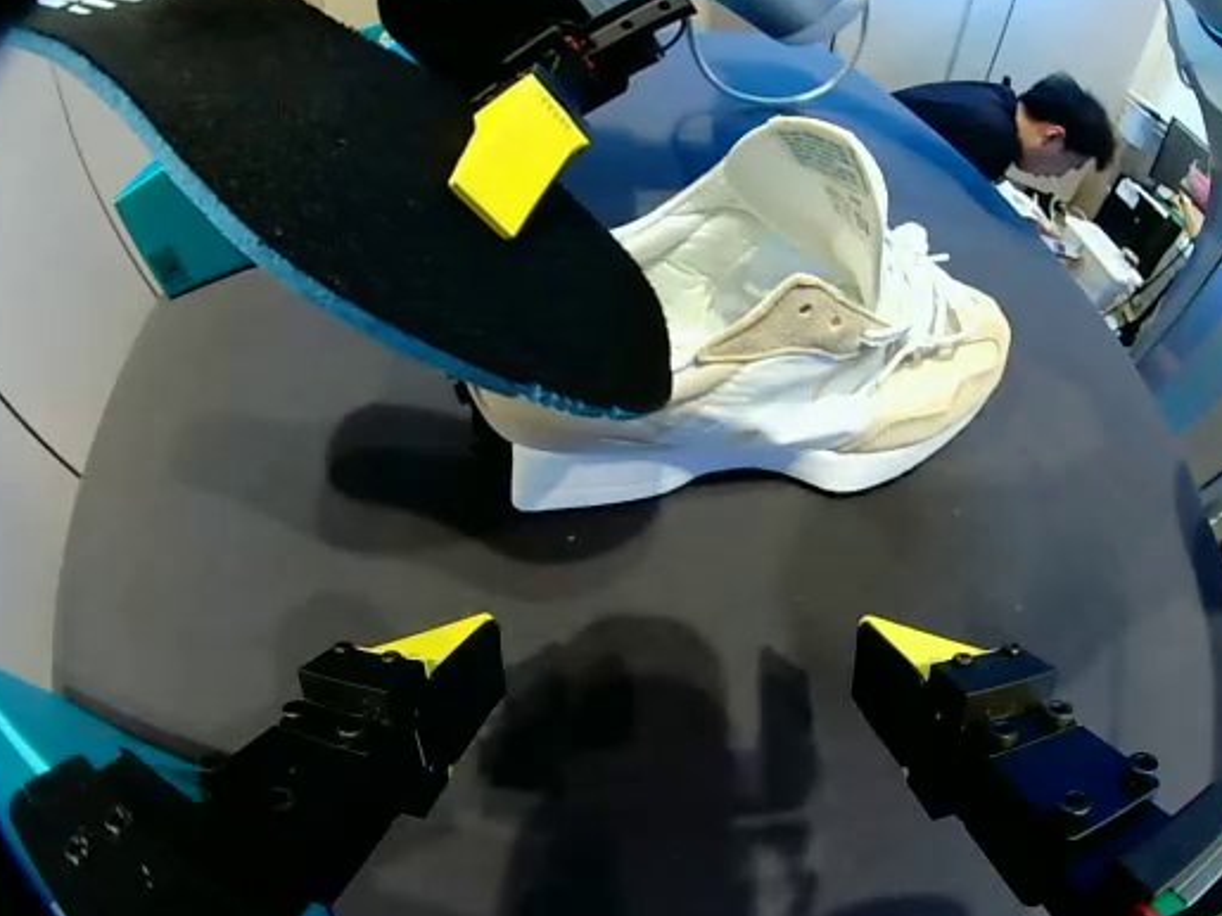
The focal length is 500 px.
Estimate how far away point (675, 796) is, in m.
0.16
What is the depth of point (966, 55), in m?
1.49
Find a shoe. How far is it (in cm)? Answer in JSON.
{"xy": [836, 357], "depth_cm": 17.7}
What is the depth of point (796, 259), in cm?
20.3
